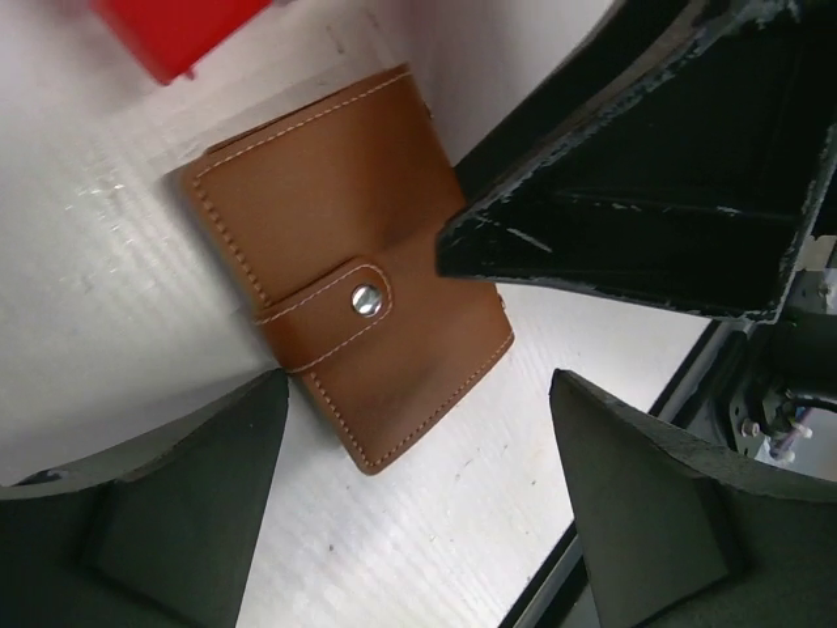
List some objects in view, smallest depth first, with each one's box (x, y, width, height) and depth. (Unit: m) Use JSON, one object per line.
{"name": "red box", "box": [93, 0, 178, 85], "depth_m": 0.106}
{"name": "brown leather wallet", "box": [182, 67, 331, 407], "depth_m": 0.141}

